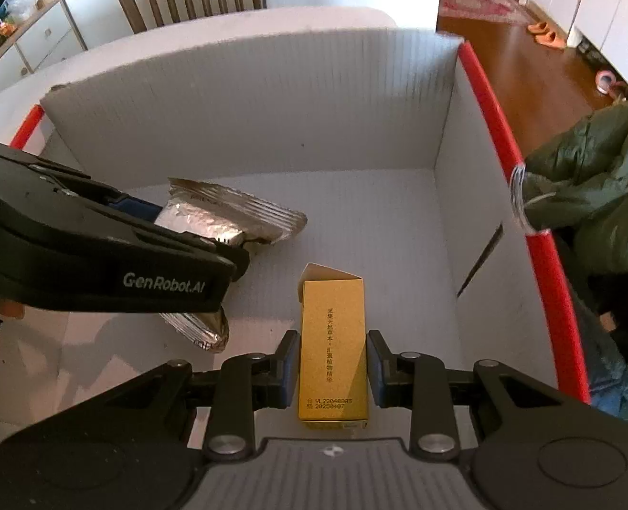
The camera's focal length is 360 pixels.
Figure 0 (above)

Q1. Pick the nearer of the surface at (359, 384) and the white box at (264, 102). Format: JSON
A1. {"result": "surface at (359, 384)"}

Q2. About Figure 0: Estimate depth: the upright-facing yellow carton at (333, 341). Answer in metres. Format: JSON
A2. {"result_m": 0.143}

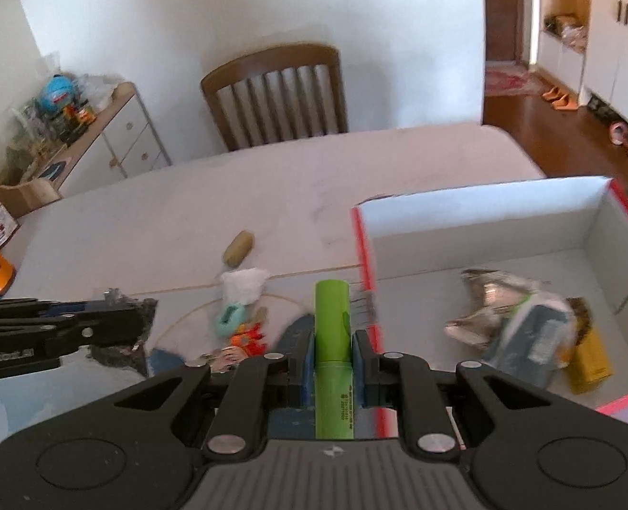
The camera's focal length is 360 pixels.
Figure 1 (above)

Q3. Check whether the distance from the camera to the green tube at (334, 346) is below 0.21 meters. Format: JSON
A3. {"result": true}

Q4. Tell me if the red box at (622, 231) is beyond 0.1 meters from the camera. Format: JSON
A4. {"result": true}

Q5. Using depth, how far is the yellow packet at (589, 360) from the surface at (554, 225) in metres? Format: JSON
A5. {"result_m": 0.155}

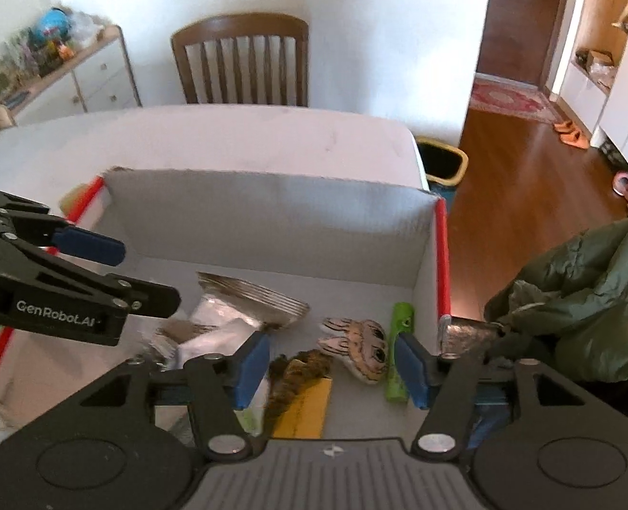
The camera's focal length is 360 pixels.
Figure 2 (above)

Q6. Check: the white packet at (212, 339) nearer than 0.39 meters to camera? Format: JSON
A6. {"result": true}

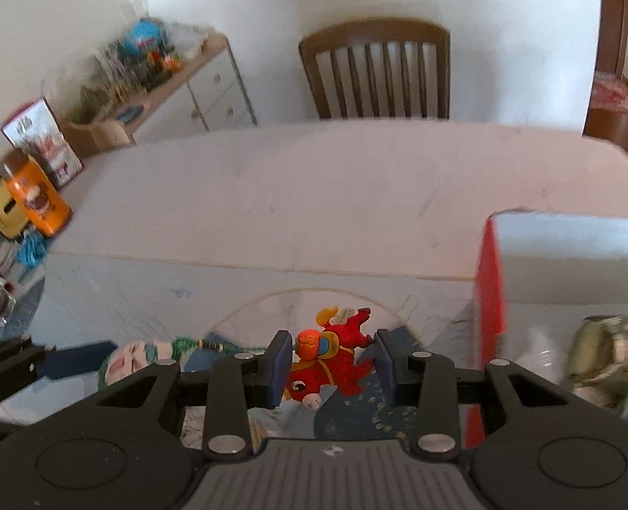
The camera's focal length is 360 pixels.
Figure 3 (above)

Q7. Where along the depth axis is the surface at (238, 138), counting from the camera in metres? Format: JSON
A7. {"result_m": 0.596}

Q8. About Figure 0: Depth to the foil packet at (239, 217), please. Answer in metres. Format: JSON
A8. {"result_m": 0.195}

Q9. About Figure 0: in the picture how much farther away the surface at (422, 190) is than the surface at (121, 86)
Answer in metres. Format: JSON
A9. {"result_m": 0.054}

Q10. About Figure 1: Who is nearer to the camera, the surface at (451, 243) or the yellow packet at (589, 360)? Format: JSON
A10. {"result": "yellow packet at (589, 360)"}

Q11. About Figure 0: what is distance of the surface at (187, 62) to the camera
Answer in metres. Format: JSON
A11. {"result_m": 0.173}

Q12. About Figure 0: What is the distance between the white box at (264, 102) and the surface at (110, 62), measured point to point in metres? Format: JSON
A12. {"result_m": 0.370}

